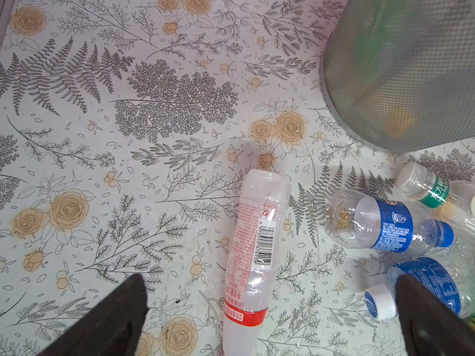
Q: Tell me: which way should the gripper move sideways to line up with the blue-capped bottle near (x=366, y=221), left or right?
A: right
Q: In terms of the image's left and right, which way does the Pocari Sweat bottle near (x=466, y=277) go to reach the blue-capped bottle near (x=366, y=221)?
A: left
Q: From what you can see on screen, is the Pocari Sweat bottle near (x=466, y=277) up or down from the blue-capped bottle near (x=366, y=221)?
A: down
